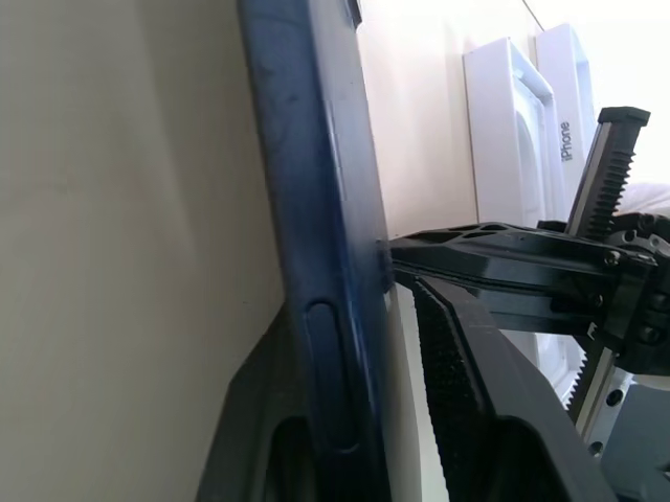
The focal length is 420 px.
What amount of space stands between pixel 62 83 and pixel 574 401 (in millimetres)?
166

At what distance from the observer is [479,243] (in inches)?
4.83

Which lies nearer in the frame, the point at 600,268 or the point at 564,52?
the point at 600,268

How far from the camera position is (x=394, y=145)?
0.146m

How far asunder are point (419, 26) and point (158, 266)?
0.150 m

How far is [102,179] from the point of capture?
0.074 meters

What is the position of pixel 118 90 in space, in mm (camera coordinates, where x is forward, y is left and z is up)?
(76, 40, 31)

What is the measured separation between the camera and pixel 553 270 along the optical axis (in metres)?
0.125

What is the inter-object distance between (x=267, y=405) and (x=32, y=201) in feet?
0.166

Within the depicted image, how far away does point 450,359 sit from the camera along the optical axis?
0.227 feet

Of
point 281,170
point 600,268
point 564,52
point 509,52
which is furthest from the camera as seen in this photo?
point 564,52

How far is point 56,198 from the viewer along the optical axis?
6.9 cm

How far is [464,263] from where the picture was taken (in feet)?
0.397

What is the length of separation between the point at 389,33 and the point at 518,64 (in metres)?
0.094

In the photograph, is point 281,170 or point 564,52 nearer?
point 281,170

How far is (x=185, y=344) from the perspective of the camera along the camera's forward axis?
8.1cm

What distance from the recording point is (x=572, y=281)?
12.6cm

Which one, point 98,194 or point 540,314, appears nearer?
point 98,194

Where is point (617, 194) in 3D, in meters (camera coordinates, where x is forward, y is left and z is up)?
(0.140, -0.097, 0.021)

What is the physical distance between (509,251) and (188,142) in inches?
3.71

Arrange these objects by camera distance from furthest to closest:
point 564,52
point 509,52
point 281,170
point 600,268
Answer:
1. point 564,52
2. point 509,52
3. point 600,268
4. point 281,170

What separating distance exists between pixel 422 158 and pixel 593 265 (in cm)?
7.2

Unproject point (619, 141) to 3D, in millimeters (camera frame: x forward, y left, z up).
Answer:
(138, -97, 39)
